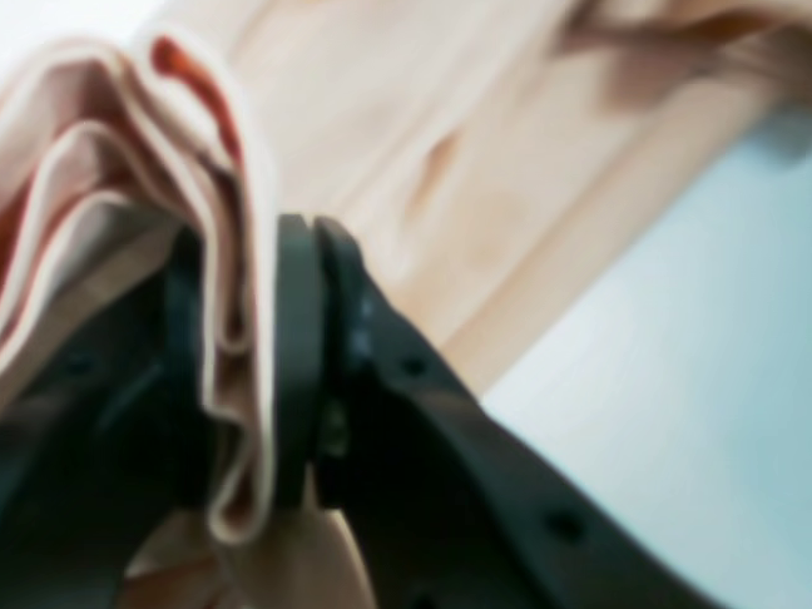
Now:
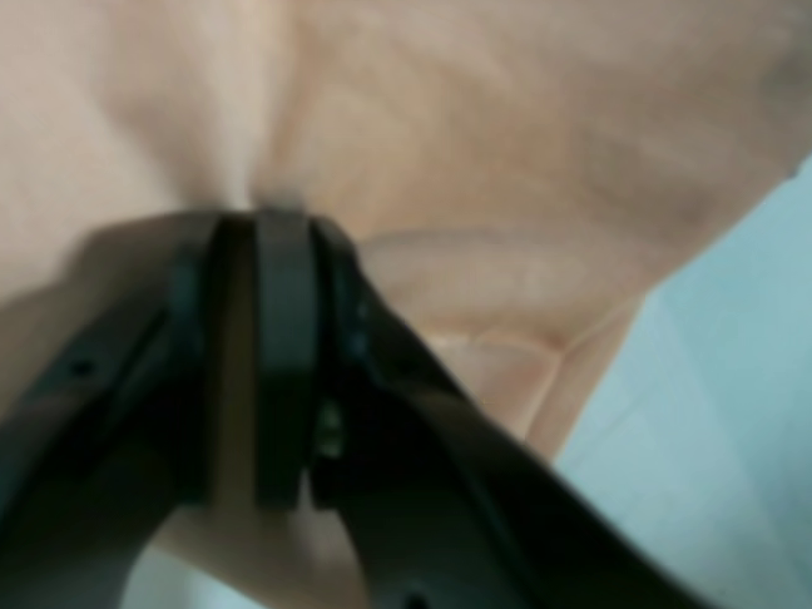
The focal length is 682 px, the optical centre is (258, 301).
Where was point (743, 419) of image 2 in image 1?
[697, 364]
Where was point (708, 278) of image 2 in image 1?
[658, 265]
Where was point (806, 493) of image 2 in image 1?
[759, 421]
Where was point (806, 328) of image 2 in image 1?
[745, 300]
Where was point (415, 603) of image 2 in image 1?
on the gripper
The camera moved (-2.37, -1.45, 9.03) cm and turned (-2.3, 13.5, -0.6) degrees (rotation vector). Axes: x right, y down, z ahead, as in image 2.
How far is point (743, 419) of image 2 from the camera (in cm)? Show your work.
Same point in image 1: (697, 364)
Lens distortion: small
Corrected for the turn = (697, 364) rotated by (2.3, -13.5, 0.6) degrees = (495, 334)
Parallax in x = 495 - 743 = -248 px
Pixels from centre = 495 - 258 = 237 px
Depth = (focal length * move right - pixels from centre * move ahead) / parallax = (682 * (-2.37) - 237 * 9.03) / (-248) = (-1616.34 - 2140.11) / (-248) = -3756.45 / (-248) = 15.1 cm
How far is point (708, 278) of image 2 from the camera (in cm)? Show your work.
Same point in image 1: (658, 265)
Lens distortion: small
Corrected for the turn = (658, 265) rotated by (2.3, -13.5, 0.6) degrees = (466, 245)
Parallax in x = 466 - 708 = -242 px
Pixels from centre = 466 - 258 = 208 px
Depth = (focal length * move right - pixels from centre * move ahead) / parallax = (682 * (-2.37) - 208 * 9.03) / (-242) = (-1616.34 - 1878.24) / (-242) = -3494.58 / (-242) = 14.4 cm
